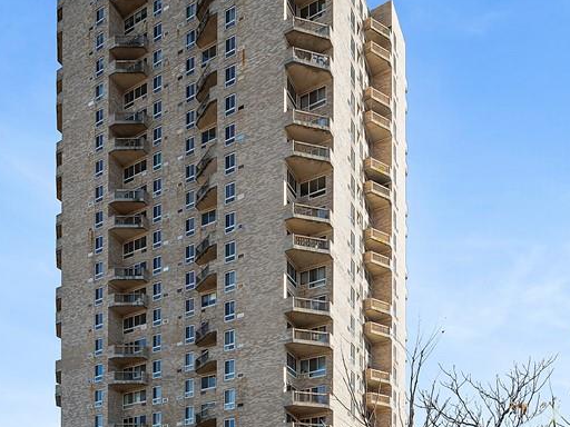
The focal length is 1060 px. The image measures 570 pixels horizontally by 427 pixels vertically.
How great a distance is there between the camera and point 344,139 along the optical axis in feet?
244

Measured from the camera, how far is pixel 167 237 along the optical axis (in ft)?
255

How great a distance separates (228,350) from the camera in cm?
7021

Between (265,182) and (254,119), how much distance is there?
4.70 meters

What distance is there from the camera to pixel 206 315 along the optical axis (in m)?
73.4

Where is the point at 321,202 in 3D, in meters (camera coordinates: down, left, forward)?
(-0.72, -2.41, 71.53)

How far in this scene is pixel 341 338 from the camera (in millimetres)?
70863

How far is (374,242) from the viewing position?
80472 millimetres

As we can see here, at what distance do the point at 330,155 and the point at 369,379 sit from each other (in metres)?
16.7

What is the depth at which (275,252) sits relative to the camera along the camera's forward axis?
2700 inches

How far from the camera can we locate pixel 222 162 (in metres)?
73.5

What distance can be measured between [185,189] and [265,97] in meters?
10.6

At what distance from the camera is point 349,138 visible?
7569 centimetres

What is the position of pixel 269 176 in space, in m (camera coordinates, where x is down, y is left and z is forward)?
(-2.46, 1.00, 70.08)

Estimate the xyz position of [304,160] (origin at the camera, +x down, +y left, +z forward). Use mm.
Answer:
(-3483, -1271, 70115)

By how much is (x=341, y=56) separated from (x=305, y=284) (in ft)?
52.9

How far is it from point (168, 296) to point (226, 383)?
9.65 metres

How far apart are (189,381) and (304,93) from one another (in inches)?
850
